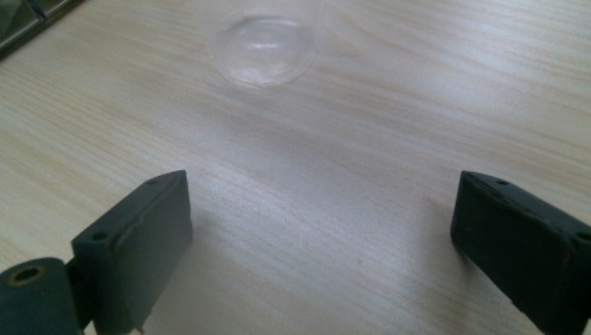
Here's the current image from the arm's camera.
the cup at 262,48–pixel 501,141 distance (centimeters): 11.3
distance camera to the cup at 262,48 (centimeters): 14.6
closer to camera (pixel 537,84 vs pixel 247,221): pixel 247,221
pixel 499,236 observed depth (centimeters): 7.2
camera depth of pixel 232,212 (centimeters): 10.8
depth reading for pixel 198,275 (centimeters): 9.8
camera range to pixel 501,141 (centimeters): 12.2
